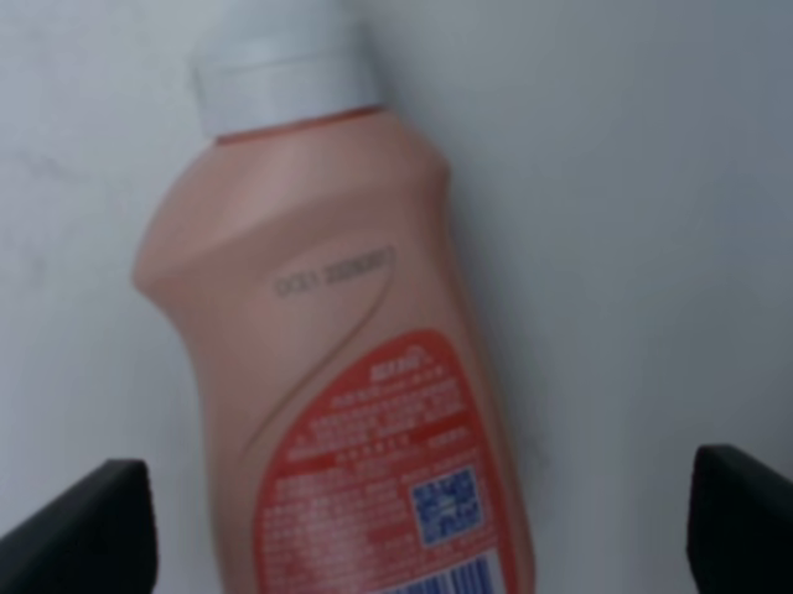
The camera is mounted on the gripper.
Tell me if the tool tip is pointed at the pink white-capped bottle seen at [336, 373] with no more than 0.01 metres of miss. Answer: Nope.
